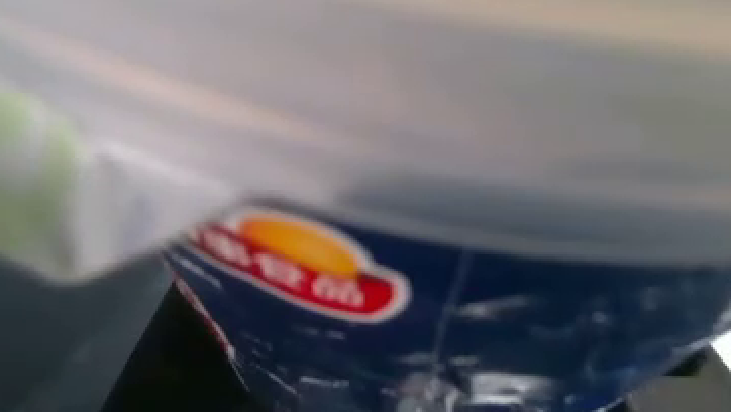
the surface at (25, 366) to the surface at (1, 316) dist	0.9 in.
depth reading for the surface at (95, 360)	9.7 in.
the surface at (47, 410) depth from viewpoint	9.1 in.
